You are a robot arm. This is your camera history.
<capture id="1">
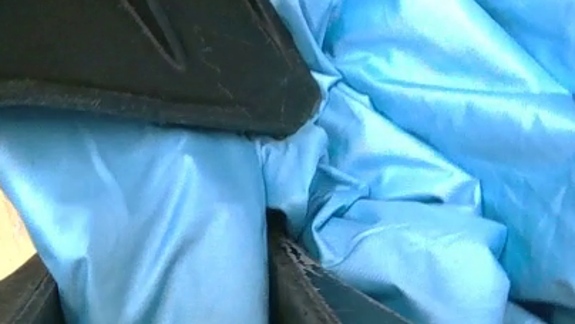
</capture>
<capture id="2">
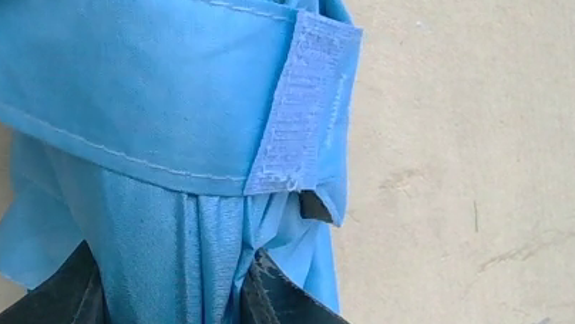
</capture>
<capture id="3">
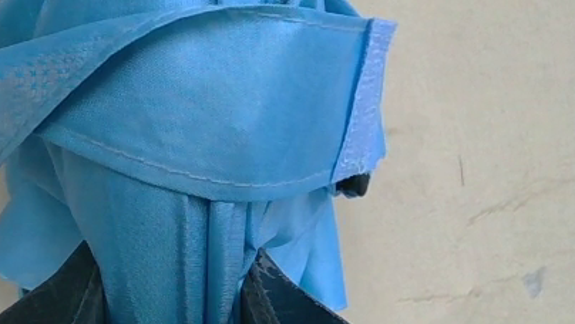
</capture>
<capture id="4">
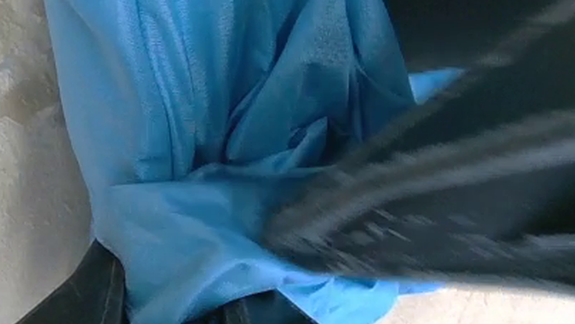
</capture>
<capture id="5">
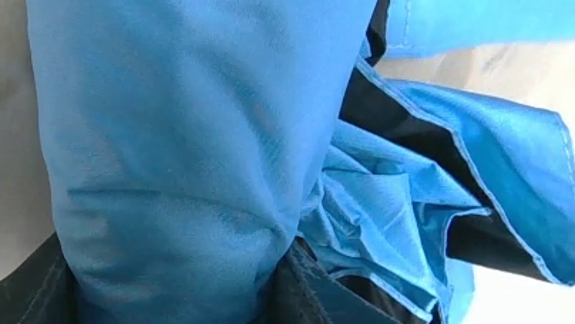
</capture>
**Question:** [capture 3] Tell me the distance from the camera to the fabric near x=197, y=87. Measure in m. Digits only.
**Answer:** 0.096

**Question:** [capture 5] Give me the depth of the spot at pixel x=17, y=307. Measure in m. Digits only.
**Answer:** 0.096

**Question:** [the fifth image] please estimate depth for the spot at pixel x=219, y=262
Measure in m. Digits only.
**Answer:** 0.105

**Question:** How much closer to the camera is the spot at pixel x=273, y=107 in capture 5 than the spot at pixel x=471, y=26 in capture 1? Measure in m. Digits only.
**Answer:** 0.025

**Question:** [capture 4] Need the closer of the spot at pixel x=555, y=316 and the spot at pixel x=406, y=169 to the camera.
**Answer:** spot at pixel x=406, y=169

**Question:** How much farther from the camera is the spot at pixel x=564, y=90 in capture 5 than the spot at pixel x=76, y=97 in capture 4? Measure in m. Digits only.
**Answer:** 0.118

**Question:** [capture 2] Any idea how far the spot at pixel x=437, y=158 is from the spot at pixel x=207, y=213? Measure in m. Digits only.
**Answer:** 0.244

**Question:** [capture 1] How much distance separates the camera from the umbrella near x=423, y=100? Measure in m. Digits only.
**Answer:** 0.124

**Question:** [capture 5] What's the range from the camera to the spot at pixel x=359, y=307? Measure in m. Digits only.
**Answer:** 0.108

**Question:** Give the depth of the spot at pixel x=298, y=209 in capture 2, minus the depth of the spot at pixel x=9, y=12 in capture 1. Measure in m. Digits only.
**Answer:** 0.034

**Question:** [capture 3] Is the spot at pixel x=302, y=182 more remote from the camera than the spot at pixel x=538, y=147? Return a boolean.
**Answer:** False

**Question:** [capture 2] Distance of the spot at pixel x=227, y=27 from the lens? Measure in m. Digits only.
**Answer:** 0.094

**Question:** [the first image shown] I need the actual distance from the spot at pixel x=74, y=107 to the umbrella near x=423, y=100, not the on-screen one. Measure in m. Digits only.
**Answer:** 0.066

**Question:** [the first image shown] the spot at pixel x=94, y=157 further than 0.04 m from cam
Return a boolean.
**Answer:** True

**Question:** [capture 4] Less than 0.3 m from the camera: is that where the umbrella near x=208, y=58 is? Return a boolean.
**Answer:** True

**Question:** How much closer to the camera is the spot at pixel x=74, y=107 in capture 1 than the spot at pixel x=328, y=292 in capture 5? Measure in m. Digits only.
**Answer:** 0.021

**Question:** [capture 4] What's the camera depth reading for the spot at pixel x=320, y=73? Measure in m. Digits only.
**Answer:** 0.110

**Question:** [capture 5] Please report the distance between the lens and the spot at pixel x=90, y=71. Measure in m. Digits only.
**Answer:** 0.089

